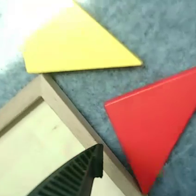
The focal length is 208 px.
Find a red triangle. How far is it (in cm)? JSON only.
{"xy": [161, 120], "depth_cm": 12.2}
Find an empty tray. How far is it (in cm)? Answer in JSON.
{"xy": [69, 111], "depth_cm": 12.9}
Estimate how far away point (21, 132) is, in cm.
14.7
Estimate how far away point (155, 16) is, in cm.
11.5
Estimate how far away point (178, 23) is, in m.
0.11
